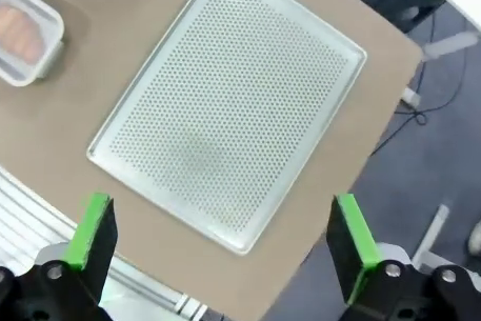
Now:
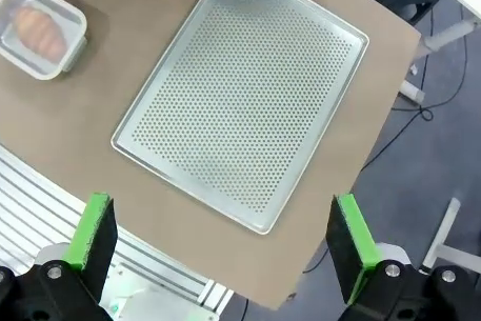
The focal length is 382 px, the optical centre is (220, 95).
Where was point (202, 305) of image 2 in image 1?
[179, 313]
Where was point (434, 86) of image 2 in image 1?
[430, 90]
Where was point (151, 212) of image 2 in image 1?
[127, 226]
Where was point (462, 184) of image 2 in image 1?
[452, 191]
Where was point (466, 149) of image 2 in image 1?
[459, 156]
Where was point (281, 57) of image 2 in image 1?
[271, 70]
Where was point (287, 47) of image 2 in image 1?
[279, 60]
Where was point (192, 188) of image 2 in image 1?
[170, 204]
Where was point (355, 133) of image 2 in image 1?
[344, 153]
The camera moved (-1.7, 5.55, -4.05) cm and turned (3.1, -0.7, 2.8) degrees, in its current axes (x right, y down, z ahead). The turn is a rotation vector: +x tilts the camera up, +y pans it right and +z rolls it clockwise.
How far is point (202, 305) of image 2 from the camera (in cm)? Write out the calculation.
Match in image 1: (179, 313)
Lens distortion: too large to triangulate
Depth by eye: about 72.2 cm
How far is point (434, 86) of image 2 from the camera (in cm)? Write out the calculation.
Match in image 1: (430, 90)
Lens distortion: too large to triangulate
Depth by eye: about 157.3 cm
